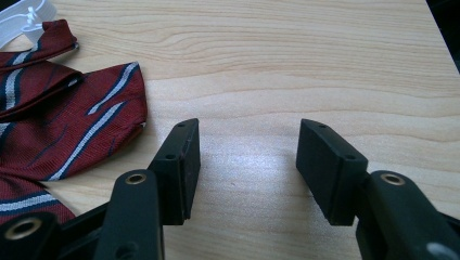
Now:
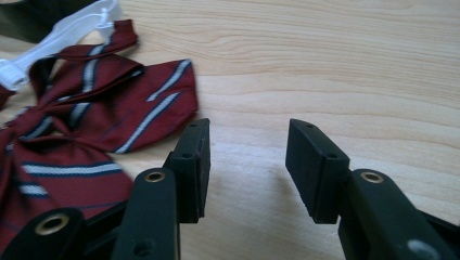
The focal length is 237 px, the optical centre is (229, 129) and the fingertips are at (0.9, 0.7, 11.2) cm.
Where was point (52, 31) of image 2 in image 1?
out of view
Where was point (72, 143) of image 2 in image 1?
out of view
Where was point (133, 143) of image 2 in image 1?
[71, 167]
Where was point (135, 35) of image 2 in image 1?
[73, 38]
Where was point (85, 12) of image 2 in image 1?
[9, 13]
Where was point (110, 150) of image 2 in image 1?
[42, 177]
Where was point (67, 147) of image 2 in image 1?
out of view
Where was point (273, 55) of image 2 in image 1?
[231, 52]
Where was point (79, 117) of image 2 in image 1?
[0, 141]
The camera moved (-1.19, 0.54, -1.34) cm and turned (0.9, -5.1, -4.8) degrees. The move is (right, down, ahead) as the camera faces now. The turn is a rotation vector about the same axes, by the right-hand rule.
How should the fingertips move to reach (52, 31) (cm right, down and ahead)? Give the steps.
Match in image 1: out of view, so can't triangulate
Estimated depth ≈ 17.0 cm
Right of the camera ≈ -12.9 cm
Down from the camera ≈ -7.1 cm
From the fingertips = (right, down, depth) − fingertips = (-12.9, -7.1, 17.0) − (0.9, 0.7, 11.2) = (-13.8, -7.8, 5.8) cm
If I closed now, would that point be between the fingertips? no
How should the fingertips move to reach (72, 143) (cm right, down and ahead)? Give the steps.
Match in image 1: out of view, so can't triangulate
Estimated depth ≈ 12.3 cm
Right of the camera ≈ -8.3 cm
Down from the camera ≈ 0.7 cm
From the fingertips = (right, down, depth) − fingertips = (-8.3, 0.7, 12.3) − (0.9, 0.7, 11.2) = (-9.2, 0.0, 1.1) cm
If I closed now, would that point be between the fingertips? no
